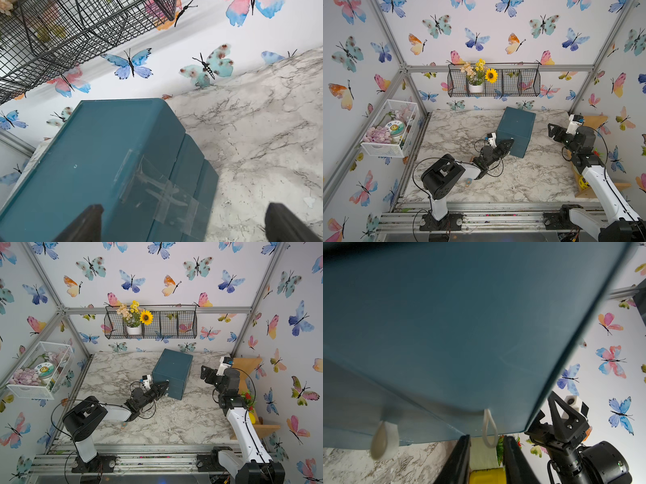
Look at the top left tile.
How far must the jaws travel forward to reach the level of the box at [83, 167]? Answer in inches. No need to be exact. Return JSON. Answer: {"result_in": 5}
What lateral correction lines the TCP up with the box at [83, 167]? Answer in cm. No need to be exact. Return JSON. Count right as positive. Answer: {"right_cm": -11}
